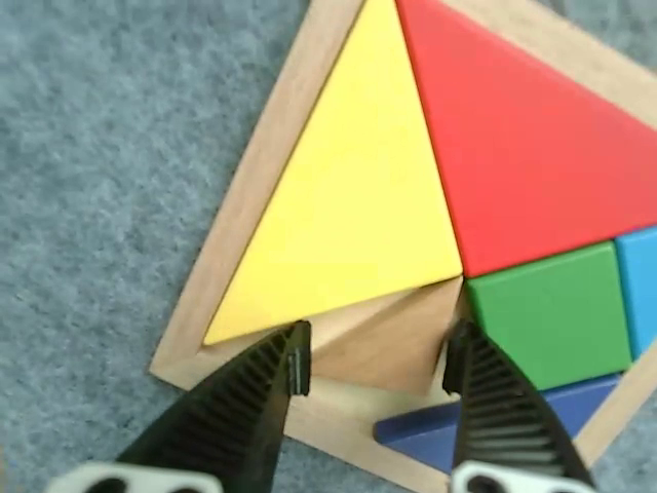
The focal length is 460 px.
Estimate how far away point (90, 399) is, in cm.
13.4
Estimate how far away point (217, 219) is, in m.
0.109
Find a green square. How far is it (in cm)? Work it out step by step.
Position in the image: (552, 310)
Edges: (492, 336), (622, 304)
Apparent size = √((622 - 492)² + (336 - 304)²) = 134 px
Real size ≈ 3.1 cm
Depth = focal length × real size / apparent size = 460 × 3.1 / 134 = 10.6 cm
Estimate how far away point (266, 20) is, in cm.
10.5
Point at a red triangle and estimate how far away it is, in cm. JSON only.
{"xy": [548, 169], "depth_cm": 10.3}
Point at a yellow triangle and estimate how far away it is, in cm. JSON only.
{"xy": [354, 228], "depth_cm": 10.9}
